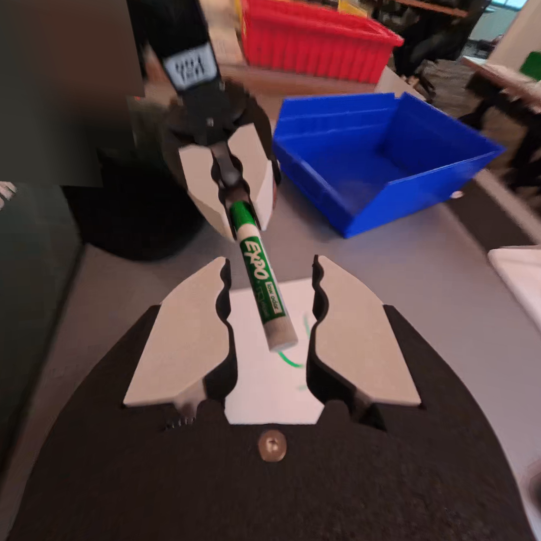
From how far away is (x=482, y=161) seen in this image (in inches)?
14.18

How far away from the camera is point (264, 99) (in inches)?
23.30

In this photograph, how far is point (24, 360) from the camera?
7.55 inches

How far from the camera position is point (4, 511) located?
0.492 ft

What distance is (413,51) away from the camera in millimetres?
2722

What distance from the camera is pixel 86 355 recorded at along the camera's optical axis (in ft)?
0.685

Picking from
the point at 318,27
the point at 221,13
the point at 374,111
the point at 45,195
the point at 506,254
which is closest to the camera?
the point at 45,195

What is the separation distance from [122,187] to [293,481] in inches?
14.24

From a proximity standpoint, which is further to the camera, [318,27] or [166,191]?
[318,27]

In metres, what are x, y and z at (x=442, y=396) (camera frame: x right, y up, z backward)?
(0.044, -0.032, -0.061)

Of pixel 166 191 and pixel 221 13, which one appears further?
pixel 221 13

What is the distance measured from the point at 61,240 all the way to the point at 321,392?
0.941 ft

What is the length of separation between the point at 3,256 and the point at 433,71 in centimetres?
612.7

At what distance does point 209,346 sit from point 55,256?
0.246 metres

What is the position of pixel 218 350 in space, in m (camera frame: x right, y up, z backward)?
(-0.016, -0.025, -0.074)

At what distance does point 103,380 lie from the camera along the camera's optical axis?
66mm

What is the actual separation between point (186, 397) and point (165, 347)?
0.76 inches

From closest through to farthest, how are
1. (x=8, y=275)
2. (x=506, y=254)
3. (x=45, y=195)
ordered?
(x=8, y=275), (x=45, y=195), (x=506, y=254)

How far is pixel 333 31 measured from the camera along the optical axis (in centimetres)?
60.6

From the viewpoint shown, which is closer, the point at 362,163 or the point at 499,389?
the point at 499,389

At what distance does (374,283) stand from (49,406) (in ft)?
1.112

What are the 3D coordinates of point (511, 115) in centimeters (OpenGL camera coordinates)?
(145.6, 93.0, -148.3)

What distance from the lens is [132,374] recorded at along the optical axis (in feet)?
0.221
